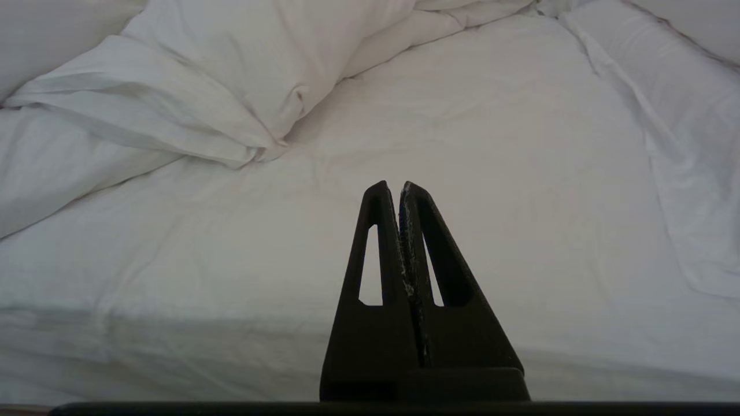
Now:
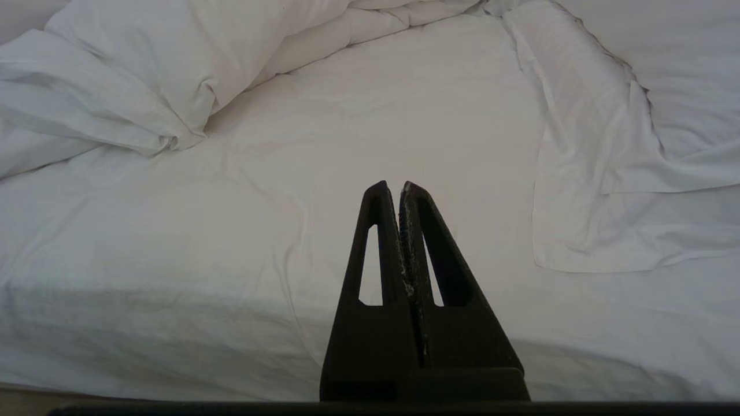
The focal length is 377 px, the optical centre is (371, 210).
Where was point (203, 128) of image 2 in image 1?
[284, 137]
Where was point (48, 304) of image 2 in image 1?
[153, 332]
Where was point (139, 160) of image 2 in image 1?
[226, 173]
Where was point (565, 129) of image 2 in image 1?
[675, 137]
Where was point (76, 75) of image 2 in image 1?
[167, 84]
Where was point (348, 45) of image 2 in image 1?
[408, 47]
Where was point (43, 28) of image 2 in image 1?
[119, 32]
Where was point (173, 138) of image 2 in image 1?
[260, 149]
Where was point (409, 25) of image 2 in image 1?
[465, 26]
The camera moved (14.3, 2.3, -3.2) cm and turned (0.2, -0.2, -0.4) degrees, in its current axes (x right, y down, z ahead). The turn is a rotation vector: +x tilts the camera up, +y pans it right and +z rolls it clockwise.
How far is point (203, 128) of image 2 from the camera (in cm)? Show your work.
In image 1: (284, 137)
Lens distortion: small
With the camera's turn undone = (284, 137) rotated by (-0.2, 0.2, 0.4) degrees = (286, 138)
Parallax in x = 286 - 203 = 83 px
Pixels from centre = 286 - 371 = -85 px
Depth = (focal length * move right - pixels from centre * move ahead) / parallax = (377 * 14.3 - (-85) * (-3.2)) / 83 = (5391.1 - 272) / 83 = 5119.1 / 83 = 61.7 cm
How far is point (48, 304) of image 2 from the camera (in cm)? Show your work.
In image 1: (153, 332)
Lens distortion: small
With the camera's turn undone = (153, 332) rotated by (-0.2, 0.2, 0.4) degrees = (154, 332)
Parallax in x = 154 - 48 = 106 px
Pixels from centre = 154 - 371 = -217 px
Depth = (focal length * move right - pixels from centre * move ahead) / parallax = (377 * 14.3 - (-217) * (-3.2)) / 106 = (5391.1 - 694.4) / 106 = 4696.7 / 106 = 44.3 cm
